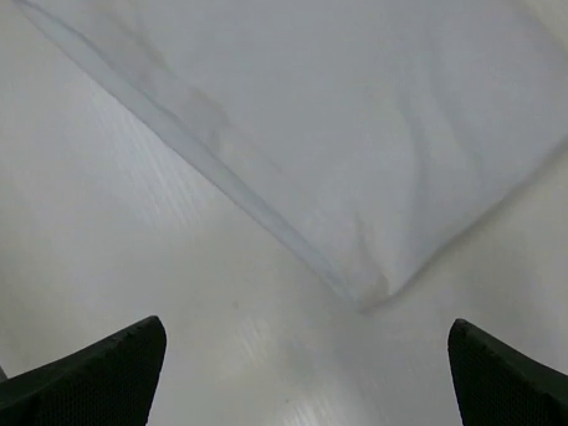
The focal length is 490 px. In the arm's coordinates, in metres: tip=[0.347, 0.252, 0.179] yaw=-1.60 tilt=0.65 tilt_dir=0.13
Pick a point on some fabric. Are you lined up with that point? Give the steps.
Fabric: pixel (367, 108)
Spot straight below the gripper: (347, 239)
Gap right in the picture ≈ 0.011 m
Gap up in the picture ≈ 0.077 m
Picture right, in the arm's axes = (cos(yaw), sin(yaw)) = (cos(-1.60), sin(-1.60)) = (-0.029, -1.000)
Picture up, in the arm's axes = (-sin(yaw), cos(yaw)) = (1.000, -0.029)
Move = gap right * picture right + gap up * picture up = 0.011 * (-0.029, -1.000) + 0.077 * (1.000, -0.029) = (0.077, -0.013) m
Target = tip + move = (0.347, 0.252) + (0.077, -0.013) = (0.424, 0.239) m
Length of the move = sqrt(0.077^2 + (-0.013)^2) = 0.078 m
Lined up (within 0.02 m)? 0.078 >= 0.02, so no
